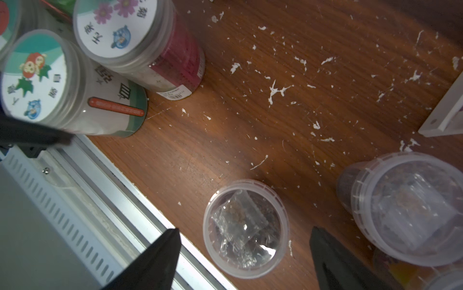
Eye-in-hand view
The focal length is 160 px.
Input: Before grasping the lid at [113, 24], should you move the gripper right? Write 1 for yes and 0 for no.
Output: 0
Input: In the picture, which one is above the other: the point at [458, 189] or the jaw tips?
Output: The point at [458, 189]
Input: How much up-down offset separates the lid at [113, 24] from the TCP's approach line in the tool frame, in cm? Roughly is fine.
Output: Up by 11 centimeters
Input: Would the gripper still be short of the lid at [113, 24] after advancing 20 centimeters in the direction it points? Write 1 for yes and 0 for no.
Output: 0
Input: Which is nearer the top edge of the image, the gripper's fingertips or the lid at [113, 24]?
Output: The lid at [113, 24]
